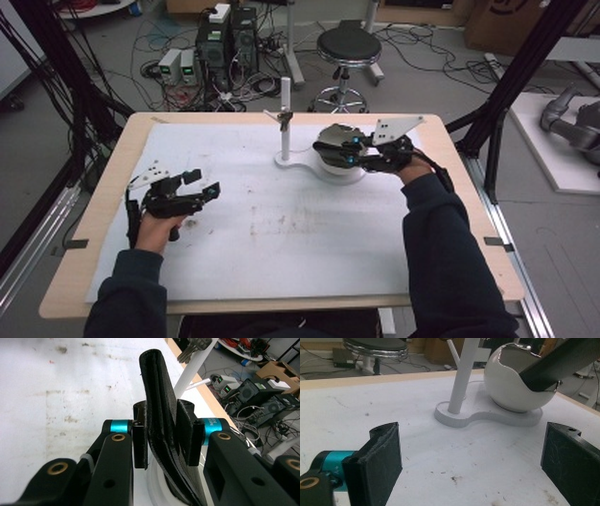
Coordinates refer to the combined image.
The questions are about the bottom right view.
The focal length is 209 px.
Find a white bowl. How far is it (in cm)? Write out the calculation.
Pixel: (511, 380)
Endpoints: (492, 354), (543, 405)
Size in the image = √((543 − 492)² + (405 − 354)²) = 72 px
Real size ≈ 12.5 cm
Depth = focal length × real size / size in the image = 209 × 12.5 / 72 = 36.3 cm
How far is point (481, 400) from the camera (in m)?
0.398
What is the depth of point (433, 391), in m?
0.410
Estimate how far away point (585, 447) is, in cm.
7.7
